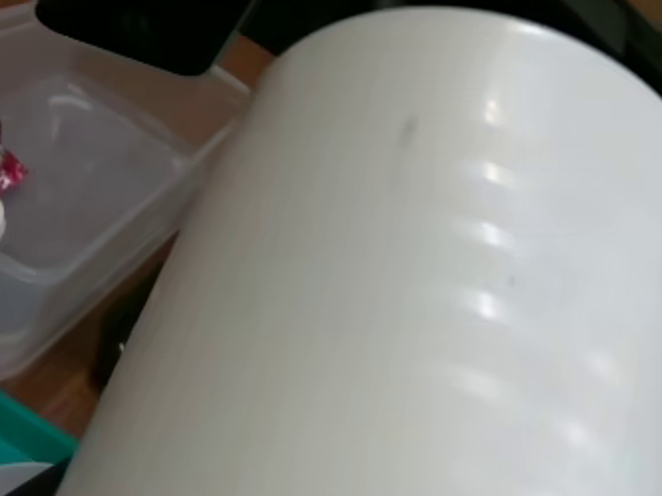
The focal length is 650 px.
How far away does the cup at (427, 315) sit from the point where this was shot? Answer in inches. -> approximately 2.4 in
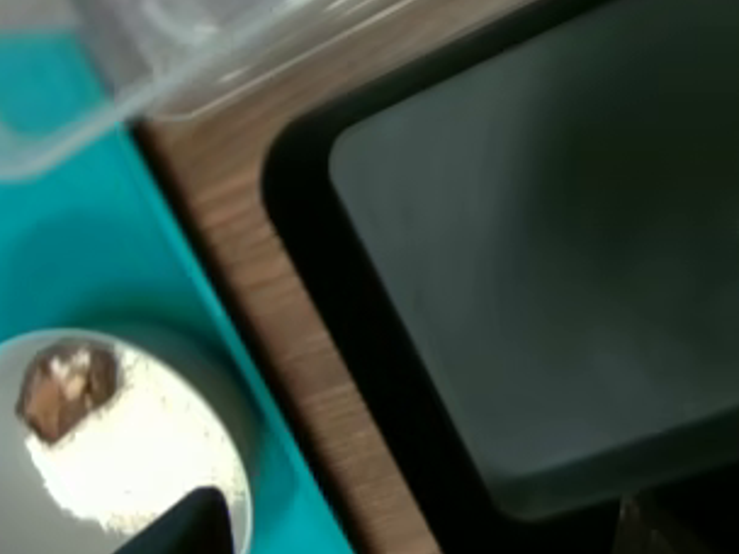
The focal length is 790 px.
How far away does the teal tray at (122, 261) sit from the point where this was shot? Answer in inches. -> approximately 12.4 in
